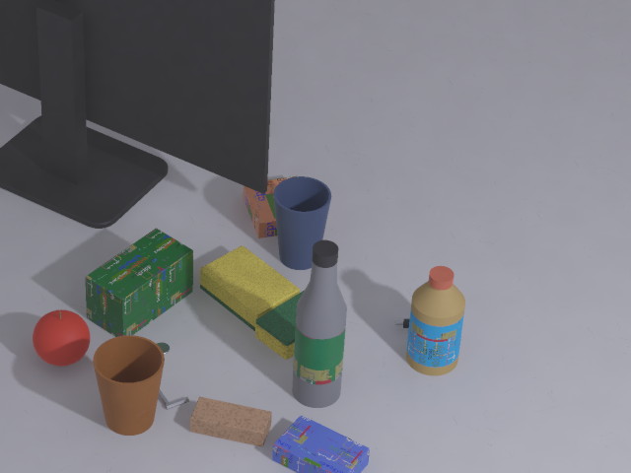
The z-distance from the camera to the box near 318,449 is 2.42 metres.
The range from the camera to the cup near 300,219 is 2.64 metres.
Of the two, point 568,53 and point 263,363, the one nearest the camera is point 263,363.
The depth of the bottle near 319,332 is 2.43 metres.
The estimated depth of point 103,152 from the camera is 2.86 metres.
In the real scene, point 103,152 and the cup near 300,219 are separated by 0.37 metres, point to point.
